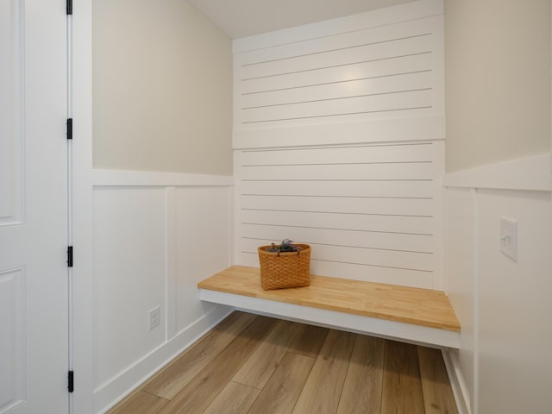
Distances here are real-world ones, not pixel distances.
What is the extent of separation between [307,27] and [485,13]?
1395 mm

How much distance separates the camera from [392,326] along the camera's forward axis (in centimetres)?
153

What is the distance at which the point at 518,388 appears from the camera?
0.74m

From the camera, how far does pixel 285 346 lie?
1935 mm

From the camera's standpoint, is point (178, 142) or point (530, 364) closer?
point (530, 364)

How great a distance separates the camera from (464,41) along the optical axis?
1.35 meters

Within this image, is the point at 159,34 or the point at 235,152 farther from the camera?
the point at 235,152

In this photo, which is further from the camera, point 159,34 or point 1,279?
point 159,34

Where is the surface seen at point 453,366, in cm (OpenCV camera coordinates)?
(98, 88, 154)

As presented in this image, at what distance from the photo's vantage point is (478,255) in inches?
43.2

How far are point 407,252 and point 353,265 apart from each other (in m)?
0.39

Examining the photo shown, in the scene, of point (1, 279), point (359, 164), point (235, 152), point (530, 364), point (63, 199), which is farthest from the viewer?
point (235, 152)

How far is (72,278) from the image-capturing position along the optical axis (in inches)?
48.4

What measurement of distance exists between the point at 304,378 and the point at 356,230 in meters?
1.04

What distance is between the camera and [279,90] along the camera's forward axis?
2.27m

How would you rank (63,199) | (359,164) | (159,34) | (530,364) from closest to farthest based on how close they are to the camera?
(530,364) < (63,199) < (159,34) < (359,164)

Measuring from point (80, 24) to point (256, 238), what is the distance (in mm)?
1722

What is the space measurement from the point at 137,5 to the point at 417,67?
1757 mm

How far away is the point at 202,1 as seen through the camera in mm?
1888

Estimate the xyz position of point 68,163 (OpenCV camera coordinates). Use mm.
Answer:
(-898, -188, 1206)

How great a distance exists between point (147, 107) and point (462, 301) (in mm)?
1927

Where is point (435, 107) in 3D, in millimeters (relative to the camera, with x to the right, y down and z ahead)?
(1059, -660, 1846)

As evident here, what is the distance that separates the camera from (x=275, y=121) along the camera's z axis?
7.51 ft
